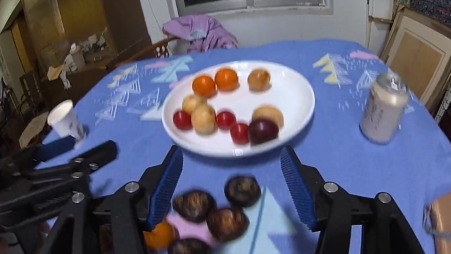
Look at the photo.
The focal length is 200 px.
distance between the paper cup seen at (67,128) and the drink can seen at (388,99) - 53.9 centimetres
grip width for the brown round fruit seen at (259,80) - 4.2 centimetres
the drink can depth estimate - 19.4 centimetres
